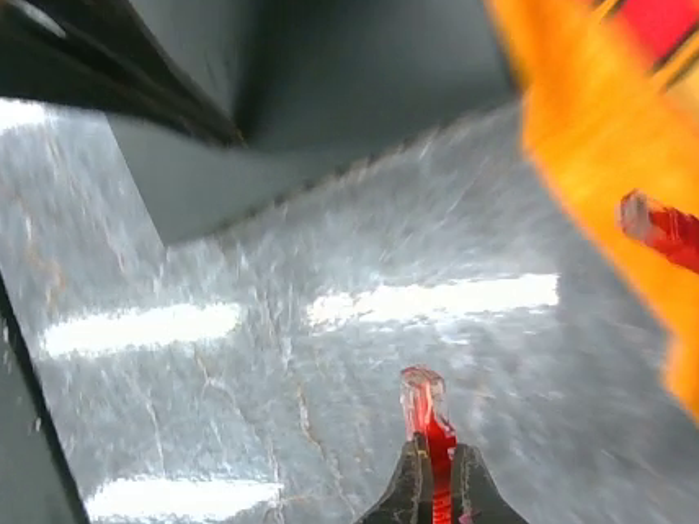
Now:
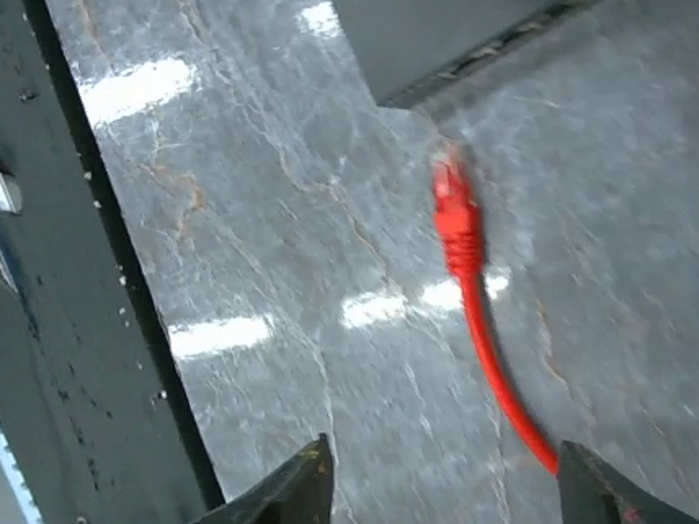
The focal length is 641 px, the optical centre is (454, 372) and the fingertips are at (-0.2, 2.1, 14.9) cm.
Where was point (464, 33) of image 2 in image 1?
[217, 209]
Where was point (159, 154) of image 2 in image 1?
[31, 244]
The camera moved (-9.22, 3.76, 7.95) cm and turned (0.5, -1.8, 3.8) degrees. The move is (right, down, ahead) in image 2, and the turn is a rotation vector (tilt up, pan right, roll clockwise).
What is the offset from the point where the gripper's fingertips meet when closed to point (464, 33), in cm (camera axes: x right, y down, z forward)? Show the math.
Same point in image 1: (217, 209)
Lens distortion: small
Without the rotation = (217, 209) rotated by (-0.5, 1.8, -3.8) degrees = (230, 232)
Parallax in x = 230 − 464 = -234 px
Pixels from centre = 230 − 454 = -224 px
Depth = (focal length × move right − pixels from centre × move ahead) / parallax = (641 × (-9.22) − (-224) × 7.95) / (-234) = (-5910.02 − (-1780.8)) / (-234) = -4129.22 / (-234) = 17.6 cm
Right of the camera = (x − centre x) × depth / focal length = (464 − 454) × 17.6 / 641 = 0.3 cm
Down from the camera = (y − centre y) × depth / focal length = (33 − 372) × 17.6 / 641 = -9.3 cm
From the fingertips = (right, down, depth) − fingertips = (0.3, -9.3, 17.6) − (-0.2, 2.1, 14.9) = (0.5, -11.4, 2.7) cm
Between the fingers? no
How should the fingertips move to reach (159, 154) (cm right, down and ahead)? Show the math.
Same point in image 1: (31, 244)
Lens distortion: small
Without the rotation = (31, 244) rotated by (-0.5, 1.8, -3.8) degrees = (53, 279)
Parallax in y = 279 − 154 = 125 px
Pixels from centre = 279 − 372 = -93 px
Depth = (focal length × move down − pixels from centre × move ahead) / parallax = (641 × 3.76 − (-93) × 7.95) / 125 = (2410.16 − (-739.35)) / 125 = 3149.51 / 125 = 25.2 cm
Right of the camera ≈ -11.7 cm
Down from the camera ≈ -8.7 cm
From the fingertips = (right, down, depth) − fingertips = (-11.7, -8.7, 25.2) − (-0.2, 2.1, 14.9) = (-11.5, -10.8, 10.3) cm
Between the fingers? no
